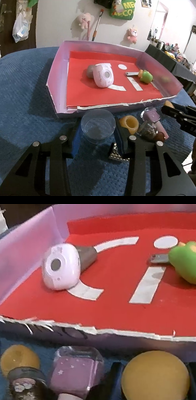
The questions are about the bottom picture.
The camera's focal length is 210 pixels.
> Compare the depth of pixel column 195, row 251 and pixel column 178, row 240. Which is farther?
pixel column 178, row 240
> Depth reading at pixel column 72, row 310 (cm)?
20.3
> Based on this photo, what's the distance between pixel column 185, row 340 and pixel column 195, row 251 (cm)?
9.9
